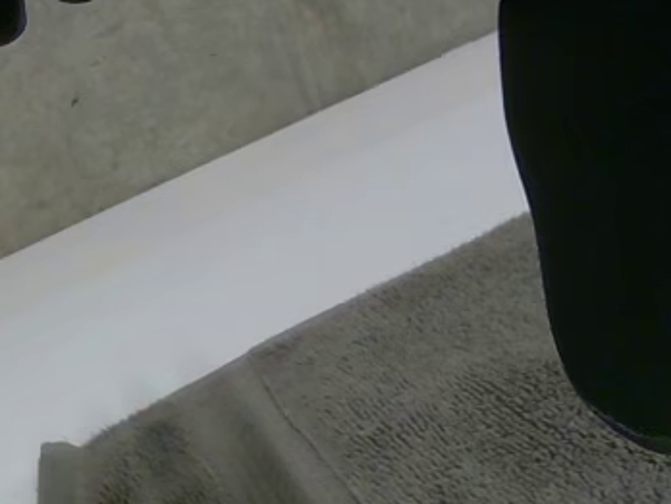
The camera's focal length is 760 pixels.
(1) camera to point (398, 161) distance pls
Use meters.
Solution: 0.539 meters
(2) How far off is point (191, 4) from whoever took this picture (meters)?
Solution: 0.663 meters
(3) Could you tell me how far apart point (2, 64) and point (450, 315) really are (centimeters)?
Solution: 46.6 centimeters
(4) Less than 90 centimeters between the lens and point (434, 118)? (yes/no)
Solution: yes
